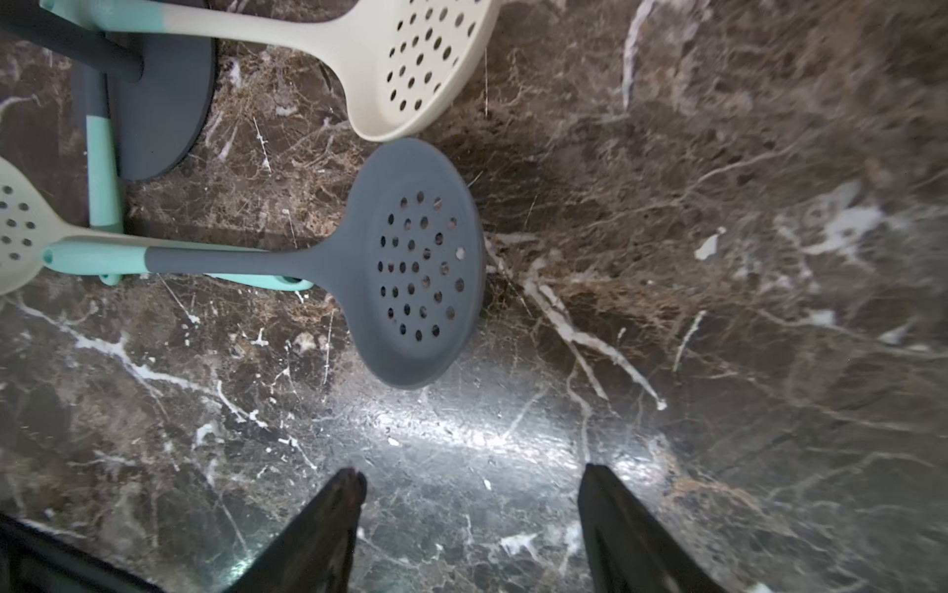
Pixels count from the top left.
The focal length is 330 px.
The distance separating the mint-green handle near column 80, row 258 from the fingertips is 28.2 cm.
